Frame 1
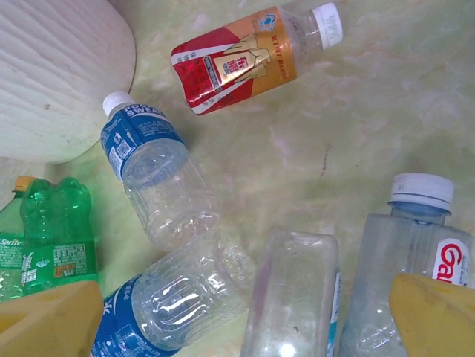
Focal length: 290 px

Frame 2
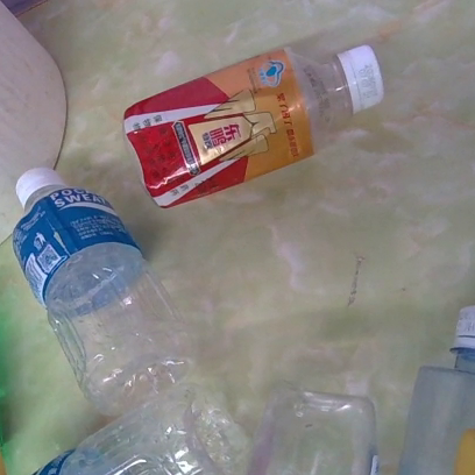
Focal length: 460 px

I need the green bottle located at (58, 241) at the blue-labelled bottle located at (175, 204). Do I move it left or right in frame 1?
right
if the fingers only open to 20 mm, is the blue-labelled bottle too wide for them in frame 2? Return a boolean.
true
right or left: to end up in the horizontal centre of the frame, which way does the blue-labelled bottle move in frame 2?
right
